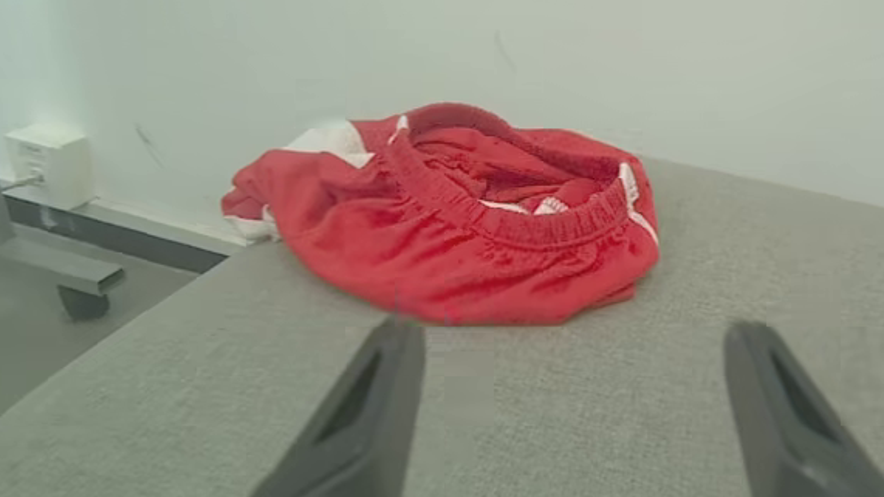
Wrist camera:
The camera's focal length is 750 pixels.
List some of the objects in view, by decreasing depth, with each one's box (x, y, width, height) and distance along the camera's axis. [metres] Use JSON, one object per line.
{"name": "white electrical box", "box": [6, 122, 88, 89], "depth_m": 0.906}
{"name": "red shorts", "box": [223, 104, 435, 221], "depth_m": 0.368}

